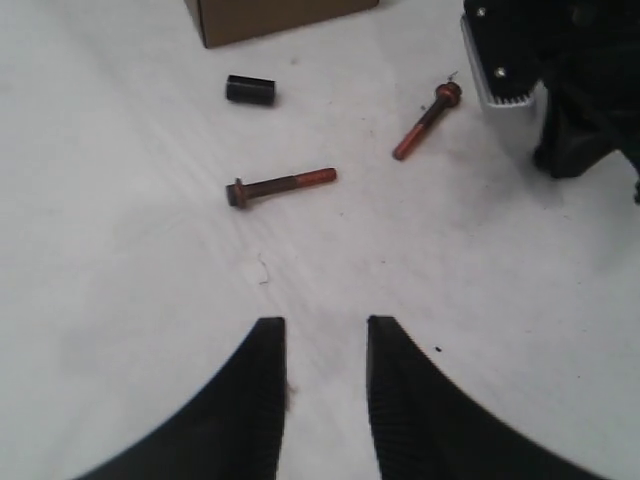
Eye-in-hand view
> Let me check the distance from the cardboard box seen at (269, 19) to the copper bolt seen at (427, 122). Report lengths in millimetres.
144 mm
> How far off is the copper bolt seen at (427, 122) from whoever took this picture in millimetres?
353 mm
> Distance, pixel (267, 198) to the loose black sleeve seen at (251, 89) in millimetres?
82 mm
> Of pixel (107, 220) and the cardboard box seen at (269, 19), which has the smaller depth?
pixel (107, 220)
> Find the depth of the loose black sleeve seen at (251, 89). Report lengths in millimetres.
347 mm
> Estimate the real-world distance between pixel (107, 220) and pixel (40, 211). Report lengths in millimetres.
41 mm
